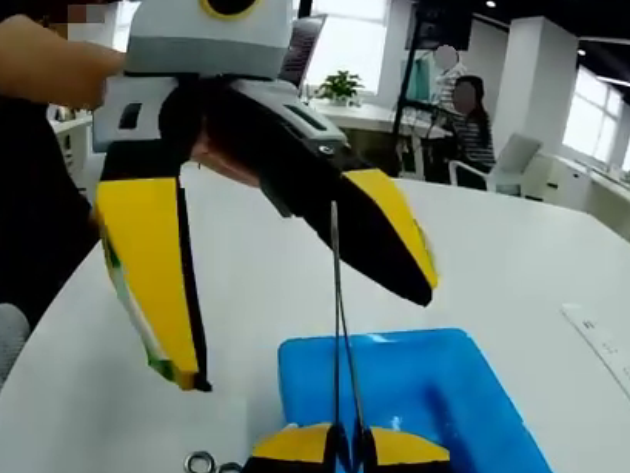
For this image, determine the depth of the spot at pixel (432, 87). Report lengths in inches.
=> About 62.5 inches.
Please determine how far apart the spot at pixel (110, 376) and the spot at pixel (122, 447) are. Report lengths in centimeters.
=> About 6.2 centimeters.
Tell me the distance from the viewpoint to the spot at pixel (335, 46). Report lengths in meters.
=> About 3.676 meters.
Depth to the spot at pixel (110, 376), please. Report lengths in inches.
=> About 7.5 inches.
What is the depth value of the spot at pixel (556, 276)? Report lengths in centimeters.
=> About 37.7 centimeters.
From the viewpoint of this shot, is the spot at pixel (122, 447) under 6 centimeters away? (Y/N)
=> N.
